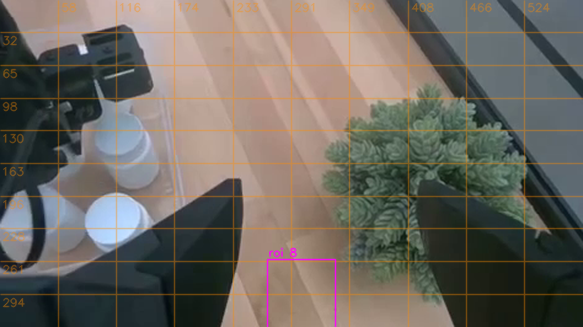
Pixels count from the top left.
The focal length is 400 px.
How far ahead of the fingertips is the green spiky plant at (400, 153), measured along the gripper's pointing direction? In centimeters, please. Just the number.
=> 14.6
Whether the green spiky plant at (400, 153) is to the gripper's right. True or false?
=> True
